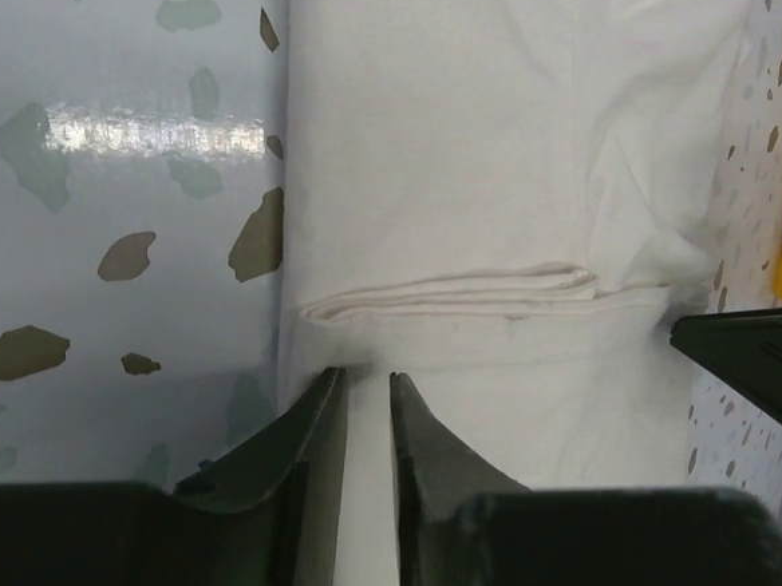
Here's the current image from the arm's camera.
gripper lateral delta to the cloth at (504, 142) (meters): 0.045 to the right
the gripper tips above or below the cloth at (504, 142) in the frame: below
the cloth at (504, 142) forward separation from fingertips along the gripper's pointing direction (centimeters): 7.3
